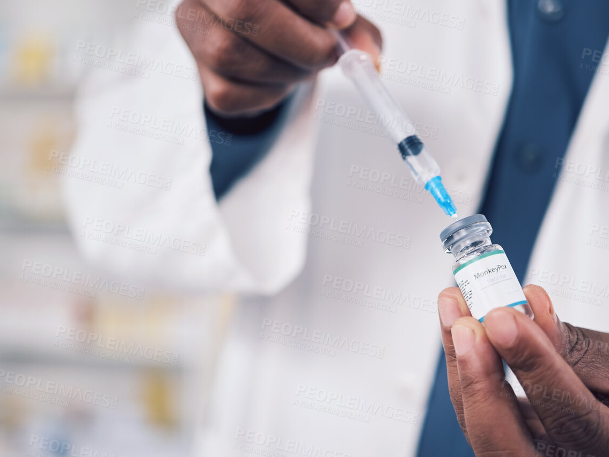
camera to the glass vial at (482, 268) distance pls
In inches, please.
8.7 in
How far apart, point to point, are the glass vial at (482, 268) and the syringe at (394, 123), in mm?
83 mm
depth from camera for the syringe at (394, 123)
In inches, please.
10.8 in
